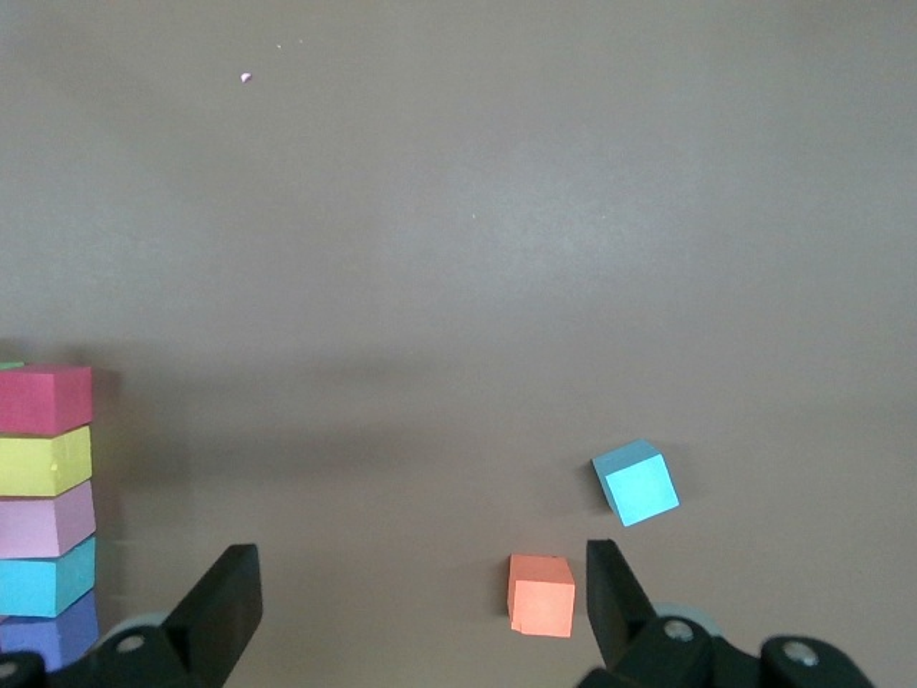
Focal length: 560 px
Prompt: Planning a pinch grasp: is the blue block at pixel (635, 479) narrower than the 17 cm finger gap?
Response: yes

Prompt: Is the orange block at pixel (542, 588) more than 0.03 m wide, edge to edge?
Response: yes

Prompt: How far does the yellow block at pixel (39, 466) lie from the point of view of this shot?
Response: Its depth is about 54.2 cm.

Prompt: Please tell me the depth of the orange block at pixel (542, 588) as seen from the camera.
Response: 57.3 cm from the camera.

